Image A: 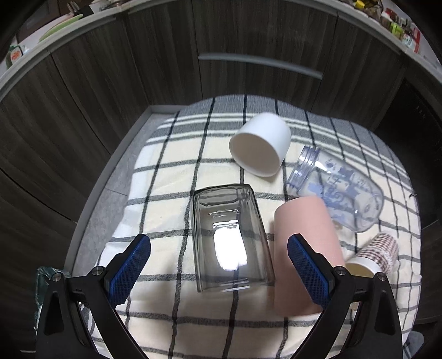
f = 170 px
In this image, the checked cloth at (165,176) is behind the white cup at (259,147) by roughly 4.6 cm.
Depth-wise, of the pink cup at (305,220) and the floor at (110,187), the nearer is the pink cup.
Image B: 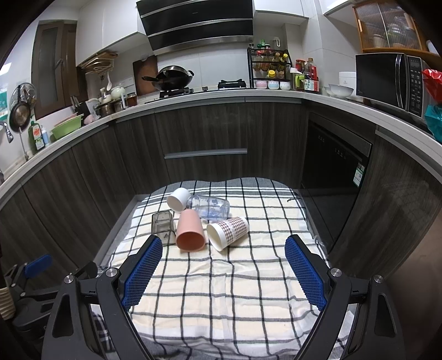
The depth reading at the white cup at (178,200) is 51.7 cm.
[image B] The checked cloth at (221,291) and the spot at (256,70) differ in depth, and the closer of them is the checked cloth at (221,291).
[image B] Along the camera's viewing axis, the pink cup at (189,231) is 38.3 cm out.
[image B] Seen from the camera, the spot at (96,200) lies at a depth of 88.8 cm.
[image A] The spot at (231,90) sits 76.7 cm from the camera.
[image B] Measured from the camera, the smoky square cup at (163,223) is 51.0 cm away.
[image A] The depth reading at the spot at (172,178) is 22.3 cm.
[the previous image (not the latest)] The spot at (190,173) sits 22.6 cm from the camera.
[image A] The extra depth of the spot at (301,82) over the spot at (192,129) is 34.3 cm.
